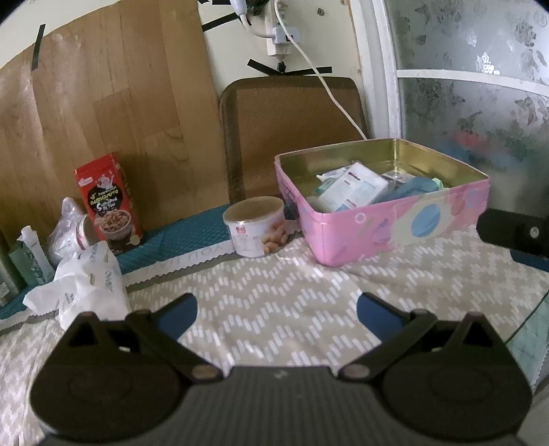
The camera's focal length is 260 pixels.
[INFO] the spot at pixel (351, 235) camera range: 26.6 centimeters
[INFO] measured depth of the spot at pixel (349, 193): 31.8 centimeters
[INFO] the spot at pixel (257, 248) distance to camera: 31.7 centimeters
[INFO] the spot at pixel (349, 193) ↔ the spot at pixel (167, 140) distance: 38.4 centimeters
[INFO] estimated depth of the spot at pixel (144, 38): 34.4 centimeters
